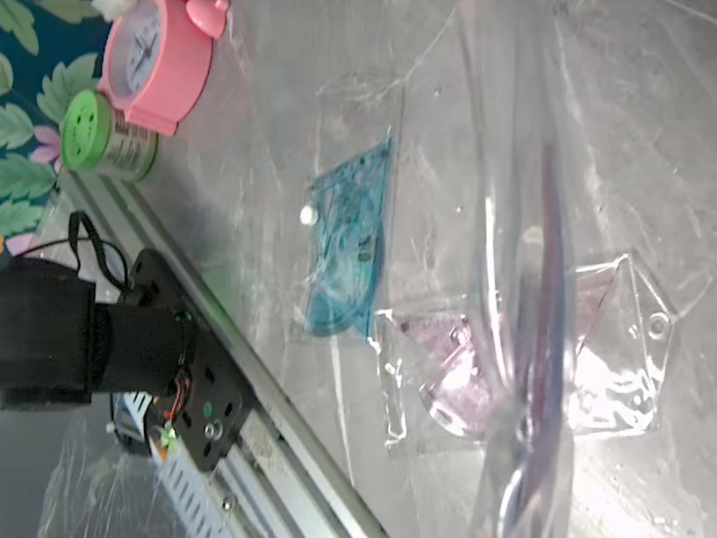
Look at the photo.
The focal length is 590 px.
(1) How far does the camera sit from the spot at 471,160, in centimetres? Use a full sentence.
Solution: Seen from the camera, the spot at 471,160 lies at a depth of 35.3 centimetres.
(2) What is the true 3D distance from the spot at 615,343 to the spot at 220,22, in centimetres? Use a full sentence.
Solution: The straight-line distance between the spot at 615,343 and the spot at 220,22 is 45.0 centimetres.
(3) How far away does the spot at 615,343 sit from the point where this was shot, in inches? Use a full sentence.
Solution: From where the picture was taken, the spot at 615,343 is about 10.7 inches away.
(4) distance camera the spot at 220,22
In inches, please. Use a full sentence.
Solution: The spot at 220,22 sits 22.3 inches from the camera.
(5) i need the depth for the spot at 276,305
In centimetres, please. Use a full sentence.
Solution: The depth of the spot at 276,305 is 46.2 centimetres.
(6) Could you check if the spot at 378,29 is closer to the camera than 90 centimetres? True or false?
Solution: true
